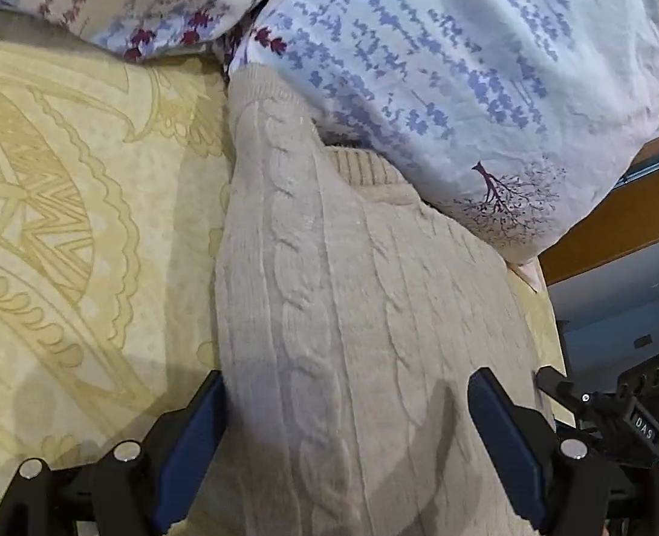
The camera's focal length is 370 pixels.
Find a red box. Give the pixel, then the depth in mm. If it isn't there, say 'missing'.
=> missing
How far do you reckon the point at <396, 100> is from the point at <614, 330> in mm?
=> 4464 mm.
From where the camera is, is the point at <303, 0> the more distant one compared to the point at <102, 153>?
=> Yep.
